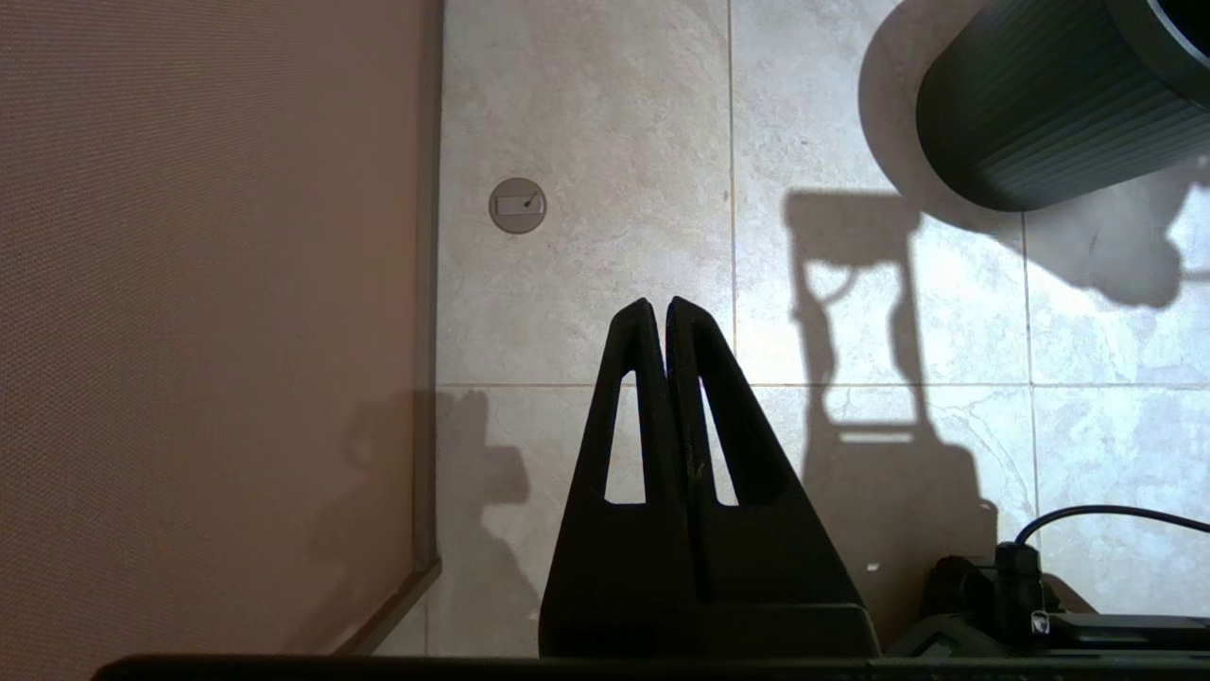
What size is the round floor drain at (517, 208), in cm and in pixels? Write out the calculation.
True span ≈ 5.8 cm
Edge pixels: (517, 178), (517, 234)
Span in pixels = 234 − 178 = 56 px
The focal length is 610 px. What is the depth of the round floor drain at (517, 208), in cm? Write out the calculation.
Distance from the camera = focal length × true span ÷ span in pixels = 610 × 5.8 ÷ 56 = 63.2 cm
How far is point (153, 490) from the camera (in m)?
0.27
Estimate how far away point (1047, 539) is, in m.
0.60
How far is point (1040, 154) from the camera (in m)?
0.50
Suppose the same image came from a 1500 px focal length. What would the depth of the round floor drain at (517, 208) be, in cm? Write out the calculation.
Distance from the camera = focal length × true span ÷ span in pixels = 1500 × 5.8 ÷ 56 = 155.4 cm
